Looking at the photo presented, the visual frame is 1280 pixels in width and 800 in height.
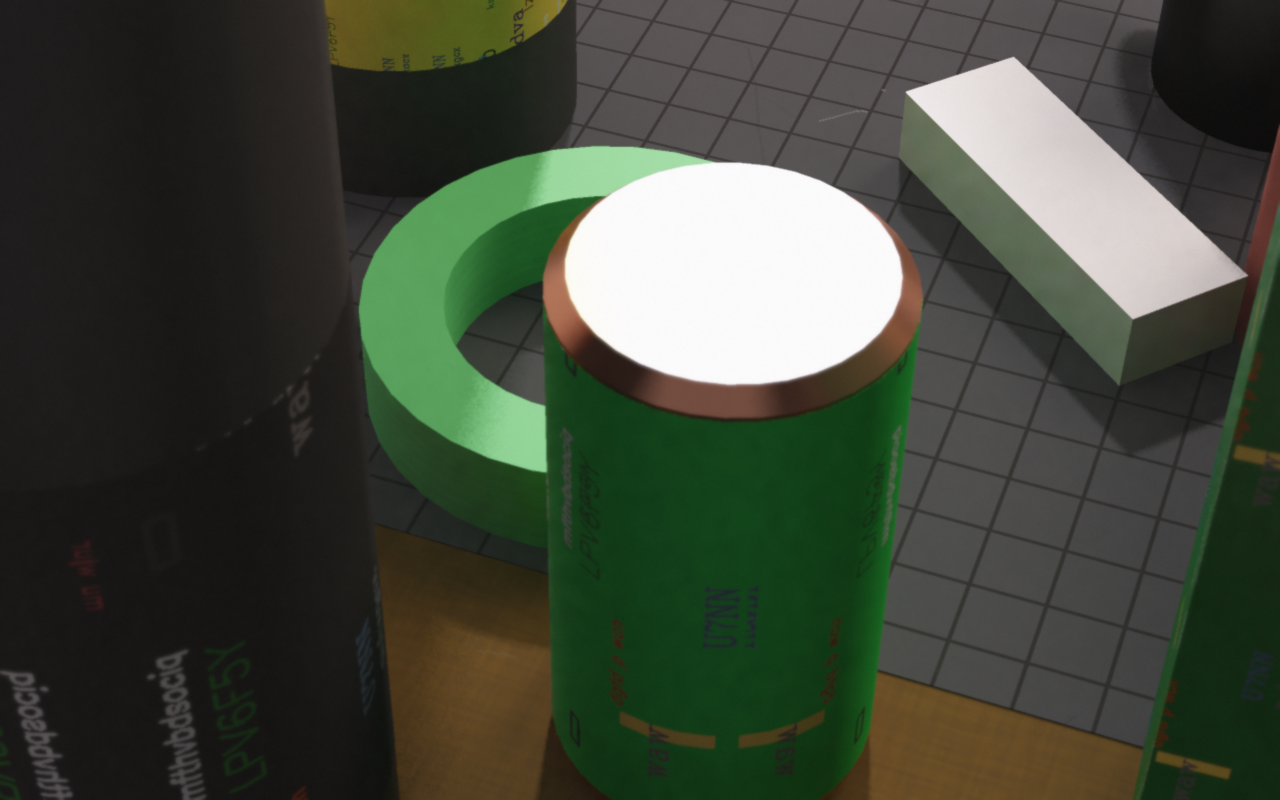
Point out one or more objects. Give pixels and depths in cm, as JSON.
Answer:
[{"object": "block", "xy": [1071, 220], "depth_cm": 58.7}]

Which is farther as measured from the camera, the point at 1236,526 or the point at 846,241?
the point at 846,241

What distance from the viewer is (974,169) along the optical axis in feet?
1.985

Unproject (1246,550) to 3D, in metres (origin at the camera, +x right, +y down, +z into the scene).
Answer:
(0.093, 0.023, 0.373)

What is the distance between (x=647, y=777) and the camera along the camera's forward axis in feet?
1.542

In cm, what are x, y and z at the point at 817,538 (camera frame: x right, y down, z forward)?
(3.1, 2.4, 42.4)

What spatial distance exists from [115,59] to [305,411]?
0.256ft

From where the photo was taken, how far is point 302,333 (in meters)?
0.347

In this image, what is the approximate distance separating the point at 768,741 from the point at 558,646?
45 millimetres

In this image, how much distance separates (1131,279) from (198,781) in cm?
27.8

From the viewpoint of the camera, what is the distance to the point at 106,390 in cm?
32.5

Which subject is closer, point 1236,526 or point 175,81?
point 175,81

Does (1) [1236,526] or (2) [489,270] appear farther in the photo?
(2) [489,270]

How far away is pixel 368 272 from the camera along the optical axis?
0.567 meters

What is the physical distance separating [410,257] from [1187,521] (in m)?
0.189

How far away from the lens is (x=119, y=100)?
0.973 feet

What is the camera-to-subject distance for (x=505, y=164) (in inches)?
23.47

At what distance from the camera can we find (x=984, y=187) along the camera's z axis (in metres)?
0.604
